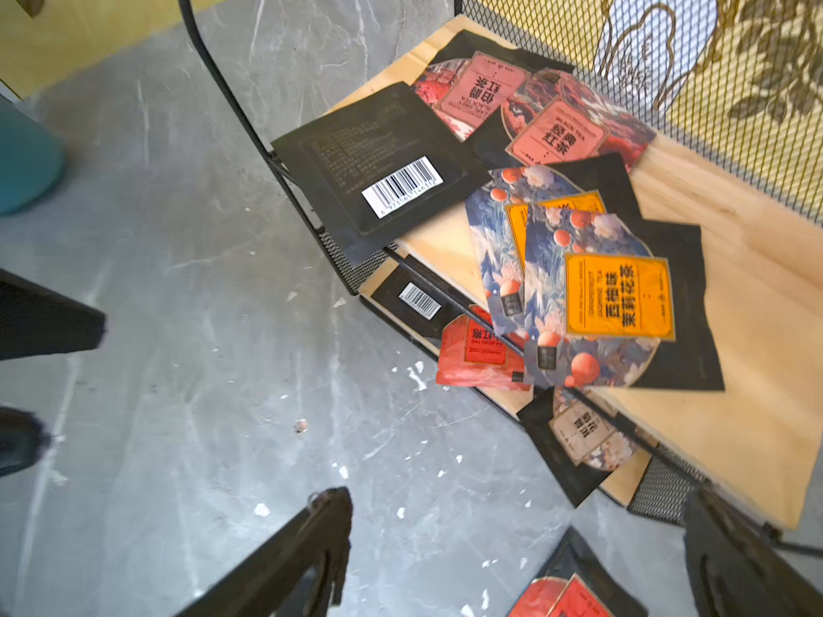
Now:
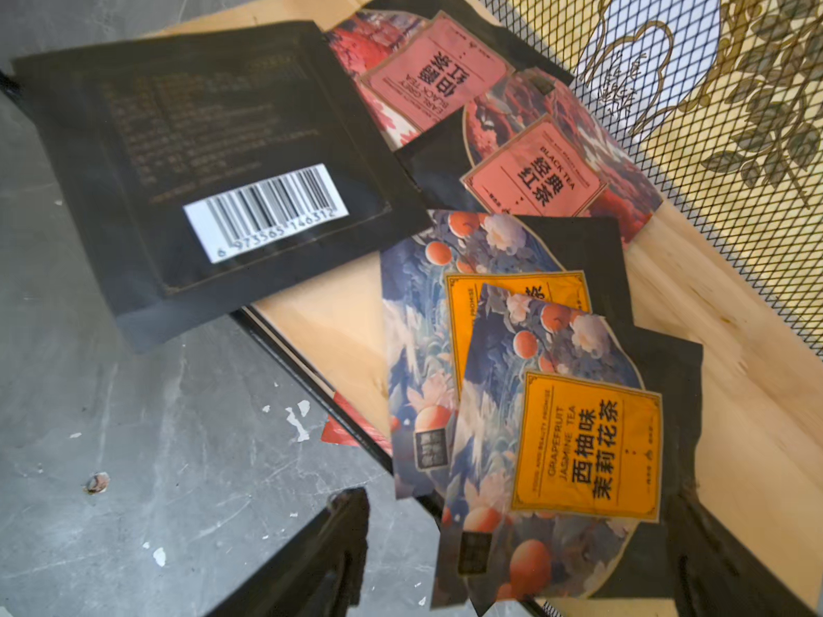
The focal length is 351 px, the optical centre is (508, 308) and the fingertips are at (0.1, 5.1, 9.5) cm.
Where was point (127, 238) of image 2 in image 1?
[339, 212]
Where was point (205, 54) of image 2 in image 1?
[354, 115]
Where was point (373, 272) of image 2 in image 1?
[462, 213]
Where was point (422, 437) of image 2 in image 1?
[505, 298]
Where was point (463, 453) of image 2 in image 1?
[531, 301]
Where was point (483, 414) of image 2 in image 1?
[540, 279]
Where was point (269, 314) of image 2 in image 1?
[409, 244]
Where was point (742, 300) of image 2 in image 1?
[740, 196]
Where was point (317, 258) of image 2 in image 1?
[430, 208]
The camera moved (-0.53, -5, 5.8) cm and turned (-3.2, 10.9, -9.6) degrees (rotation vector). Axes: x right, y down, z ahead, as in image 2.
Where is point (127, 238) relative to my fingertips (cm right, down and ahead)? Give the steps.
Same point in image 1: (339, 212)
Lens distortion: small
Without the rotation = (339, 212) rotated by (3.2, -10.9, 9.6) degrees = (267, 141)
Parallax in x = 267 - 127 = 140 px
Pixels from centre = 267 - 508 = -241 px
Depth = (focal length * move right - pixels from centre * move ahead) / parallax = (351 * (-0.53) - (-241) * 5.8) / 140 = (-186.03 - (-1397.8)) / 140 = 1211.77 / 140 = 8.7 cm
Right of the camera = (x - centre x) * depth / focal length = (127 - 508) * 8.7 / 351 = -9.4 cm
Down from the camera = (y - centre y) * depth / focal length = (238 - 308) * 8.7 / 351 = -1.7 cm
Offset = (right, down, depth) - fingertips = (-9.4, -1.7, 8.7) - (0.1, 5.1, 9.5) = (-9.5, -6.8, -0.8) cm
If I closed now, would that point be between the fingertips? no
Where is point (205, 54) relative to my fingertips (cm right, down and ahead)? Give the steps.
Same point in image 1: (354, 115)
Lens distortion: small
Without the rotation = (354, 115) rotated by (3.2, -10.9, 9.6) degrees = (302, 34)
Parallax in x = 302 - 205 = 97 px
Pixels from centre = 302 - 508 = -206 px
Depth = (focal length * move right - pixels from centre * move ahead) / parallax = (351 * (-0.53) - (-206) * 5.8) / 97 = (-186.03 - (-1194.8)) / 97 = 1008.77 / 97 = 10.4 cm
Right of the camera: about -9.1 cm
Down from the camera: about -7.1 cm
Offset = (right, down, depth) - fingertips = (-9.1, -7.1, 10.4) - (0.1, 5.1, 9.5) = (-9.2, -12.2, 0.9) cm
If I closed now, would that point be between the fingertips? no
